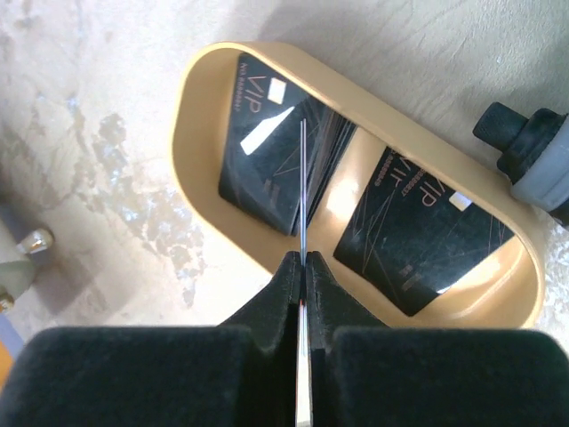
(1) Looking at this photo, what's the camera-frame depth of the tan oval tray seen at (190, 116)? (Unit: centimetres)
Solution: ~20.9cm
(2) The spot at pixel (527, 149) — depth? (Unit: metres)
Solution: ~0.131m
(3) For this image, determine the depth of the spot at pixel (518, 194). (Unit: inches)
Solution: ~5.4in
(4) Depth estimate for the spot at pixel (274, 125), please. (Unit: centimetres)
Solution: ~20.1cm
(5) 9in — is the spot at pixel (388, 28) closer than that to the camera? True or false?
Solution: true
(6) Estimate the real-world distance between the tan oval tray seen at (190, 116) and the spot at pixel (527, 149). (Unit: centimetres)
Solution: ~15.9cm
